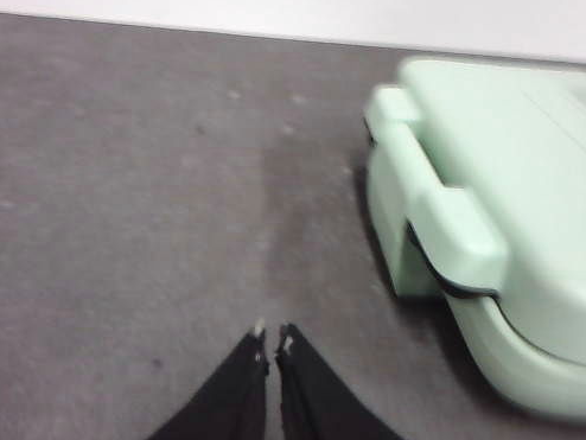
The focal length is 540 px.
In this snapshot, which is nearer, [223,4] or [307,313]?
[307,313]

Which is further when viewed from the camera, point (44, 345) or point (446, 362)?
point (446, 362)

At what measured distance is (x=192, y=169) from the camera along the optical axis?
1.309ft

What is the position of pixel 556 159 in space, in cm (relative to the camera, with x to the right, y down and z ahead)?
(13.4, -3.1, 27.9)

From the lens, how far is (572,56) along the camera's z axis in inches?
29.14

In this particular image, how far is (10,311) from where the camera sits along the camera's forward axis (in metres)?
0.267

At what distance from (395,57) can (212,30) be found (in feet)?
0.758

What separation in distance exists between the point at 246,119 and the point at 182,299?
0.764ft

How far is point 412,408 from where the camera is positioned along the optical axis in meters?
0.253

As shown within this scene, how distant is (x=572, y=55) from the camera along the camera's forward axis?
2.423 feet

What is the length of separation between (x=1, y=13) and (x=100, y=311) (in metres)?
0.541

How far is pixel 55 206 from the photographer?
342mm

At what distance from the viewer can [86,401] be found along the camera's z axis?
23.3 centimetres

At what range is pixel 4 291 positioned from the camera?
0.278 meters

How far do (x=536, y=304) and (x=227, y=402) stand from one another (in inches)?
6.34

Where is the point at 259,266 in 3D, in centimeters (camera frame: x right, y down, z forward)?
(-2.0, 2.8, 32.0)

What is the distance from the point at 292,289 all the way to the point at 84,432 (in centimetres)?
12.9

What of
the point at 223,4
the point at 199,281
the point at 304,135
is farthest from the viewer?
the point at 223,4

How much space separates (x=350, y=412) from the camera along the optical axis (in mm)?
84

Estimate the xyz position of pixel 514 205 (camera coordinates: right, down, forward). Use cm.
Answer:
(9.7, -0.6, 24.1)

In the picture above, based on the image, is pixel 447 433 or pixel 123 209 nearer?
pixel 447 433

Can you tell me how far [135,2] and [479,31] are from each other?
0.438m

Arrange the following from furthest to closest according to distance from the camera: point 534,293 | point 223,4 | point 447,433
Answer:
point 223,4 > point 447,433 > point 534,293
